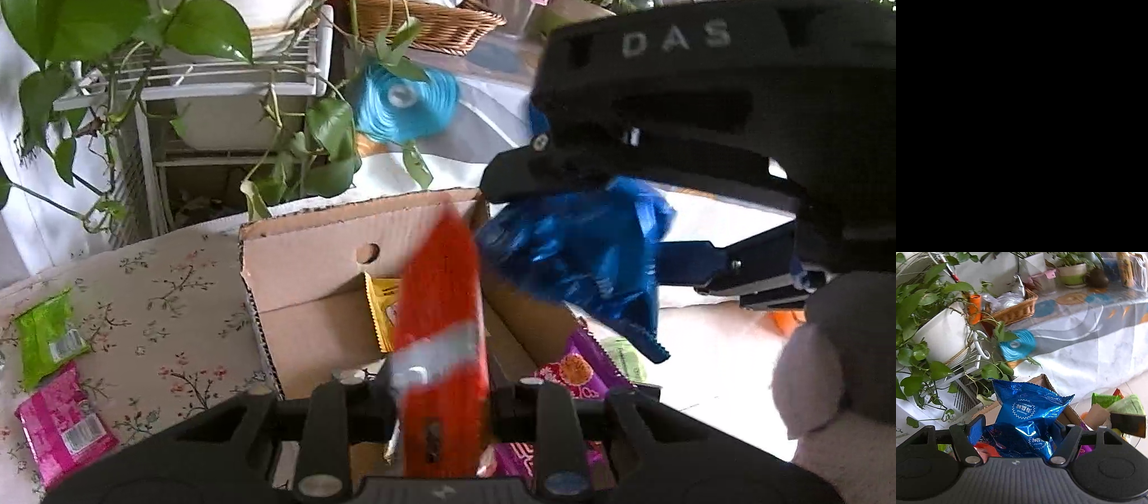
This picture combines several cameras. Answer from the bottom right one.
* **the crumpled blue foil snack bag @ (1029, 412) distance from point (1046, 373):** 386 mm.
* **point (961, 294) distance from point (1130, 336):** 602 mm.
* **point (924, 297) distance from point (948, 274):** 171 mm.
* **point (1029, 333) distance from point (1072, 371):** 225 mm.
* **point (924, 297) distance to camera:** 218 mm.
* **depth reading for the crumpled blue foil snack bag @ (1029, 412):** 120 mm.
